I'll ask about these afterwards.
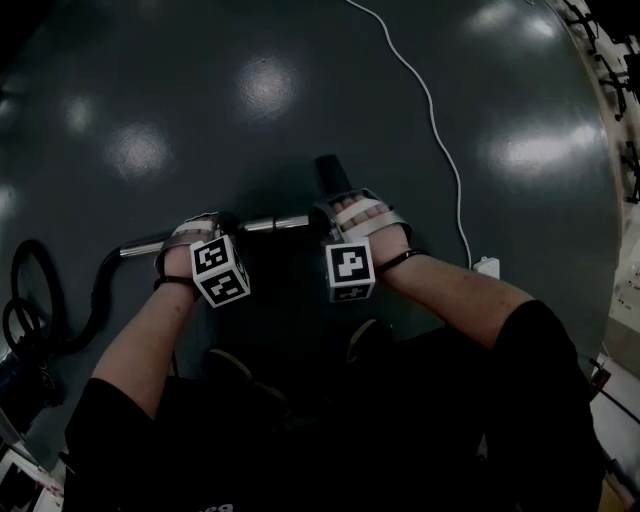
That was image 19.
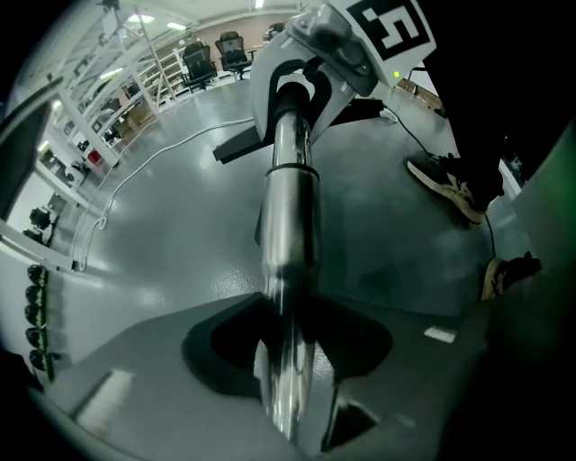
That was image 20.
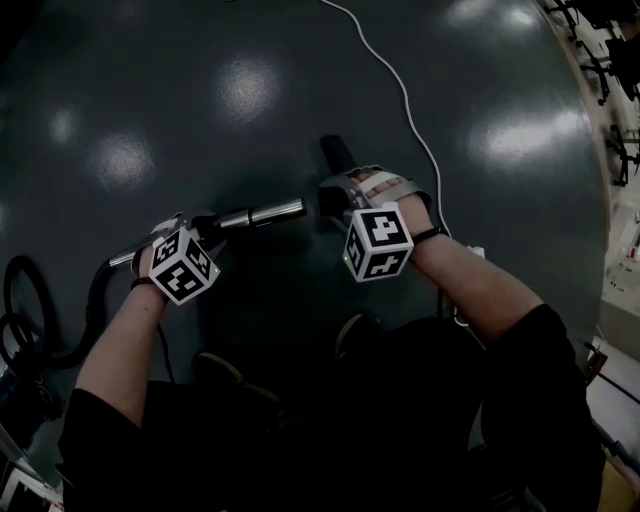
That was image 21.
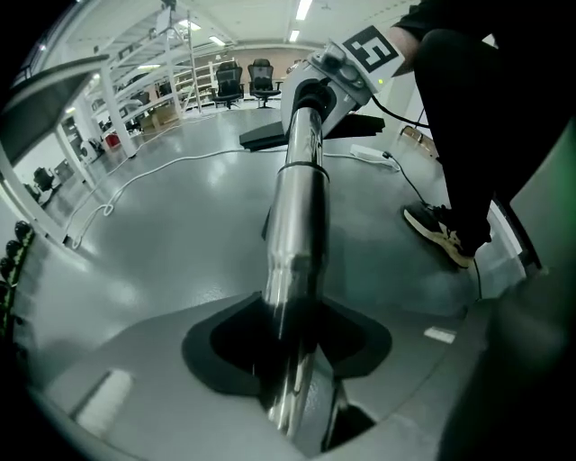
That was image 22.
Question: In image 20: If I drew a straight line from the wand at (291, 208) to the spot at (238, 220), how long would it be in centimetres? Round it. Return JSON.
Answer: {"answer_cm": 18}

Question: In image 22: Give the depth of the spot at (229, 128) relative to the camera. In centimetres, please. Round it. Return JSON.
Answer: {"answer_cm": 76}

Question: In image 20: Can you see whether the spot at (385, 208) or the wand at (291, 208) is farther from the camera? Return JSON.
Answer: {"answer": "spot at (385, 208)"}

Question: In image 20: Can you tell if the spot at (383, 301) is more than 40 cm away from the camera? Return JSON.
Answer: {"answer": false}

